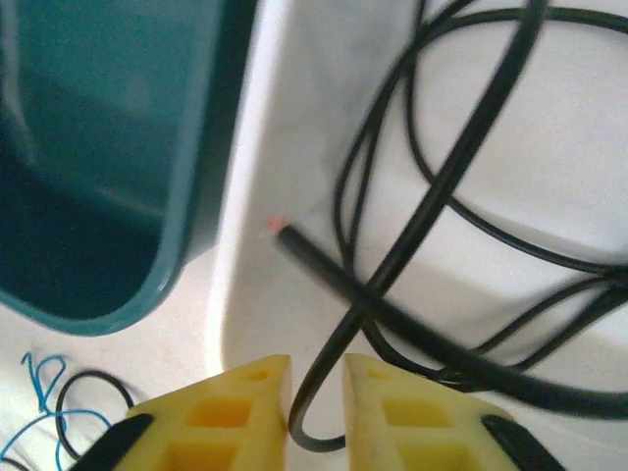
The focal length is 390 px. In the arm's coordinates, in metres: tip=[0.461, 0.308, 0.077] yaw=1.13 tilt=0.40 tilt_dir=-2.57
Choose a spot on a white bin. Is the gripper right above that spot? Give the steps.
White bin: pixel (285, 147)
Spot straight below the gripper: (367, 289)
Error right in the picture: about -0.013 m
Error up in the picture: about 0.053 m
Picture right, in the arm's axes = (cos(yaw), sin(yaw)) = (cos(1.13), sin(1.13)) = (0.427, 0.904)
Picture up, in the arm's axes = (-sin(yaw), cos(yaw)) = (-0.904, 0.427)
Move = error right * picture right + error up * picture up = -0.013 * (0.427, 0.904) + 0.053 * (-0.904, 0.427) = (-0.053, 0.011) m
Goal = tip + move = (0.461, 0.308) + (-0.053, 0.011) = (0.408, 0.319) m
Distance to move = sqrt((-0.053)^2 + 0.011^2) = 0.054 m
Lined up (within 0.02 m)? 0.054 >= 0.02, so no
